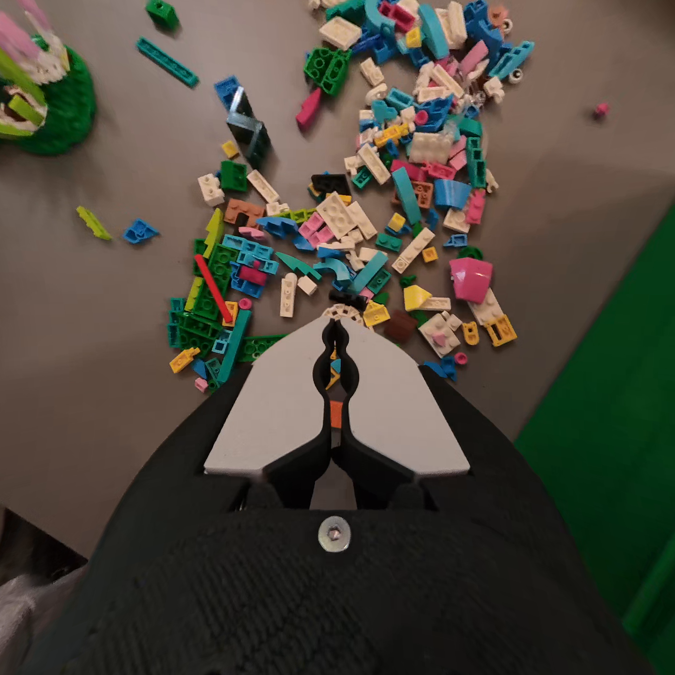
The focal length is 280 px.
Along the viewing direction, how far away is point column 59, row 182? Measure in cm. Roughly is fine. 20 centimeters
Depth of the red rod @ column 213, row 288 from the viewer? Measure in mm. 180 millimeters
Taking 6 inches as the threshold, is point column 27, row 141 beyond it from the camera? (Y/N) Y
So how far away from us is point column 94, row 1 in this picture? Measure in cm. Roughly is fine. 20 centimeters
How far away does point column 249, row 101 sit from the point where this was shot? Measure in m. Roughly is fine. 0.19 meters
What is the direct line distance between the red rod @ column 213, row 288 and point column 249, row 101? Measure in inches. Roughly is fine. 5 inches
